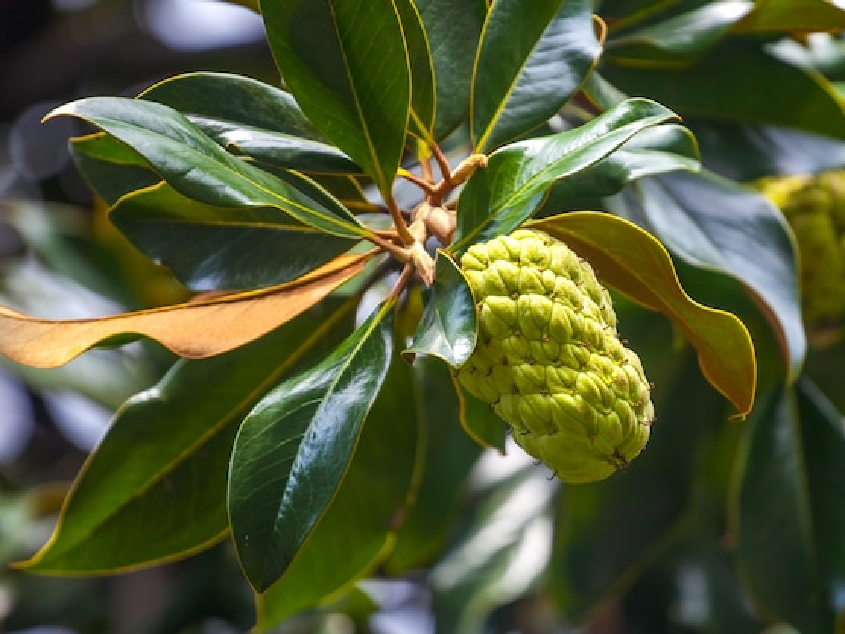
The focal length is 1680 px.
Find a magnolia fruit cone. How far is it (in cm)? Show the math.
Pixel: (555, 356)
Edge pixels: (497, 237), (610, 475)
Apparent size = √((610 - 497)² + (475 - 237)²) = 263 px
Real size ≈ 8.8 cm
Depth = focal length × real size / apparent size = 1680 × 8.8 / 263 = 56.2 cm
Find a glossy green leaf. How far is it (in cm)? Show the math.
Pixel: (170, 458)
Edge pixels: (64, 573), (350, 303)
Apparent size = √((350 - 64)² + (573 - 303)²) = 393 px
Real size ≈ 15.8 cm
Depth = focal length × real size / apparent size = 1680 × 15.8 / 393 = 67.5 cm
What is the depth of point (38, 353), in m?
0.566
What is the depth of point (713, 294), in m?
0.707
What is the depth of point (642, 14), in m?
0.738
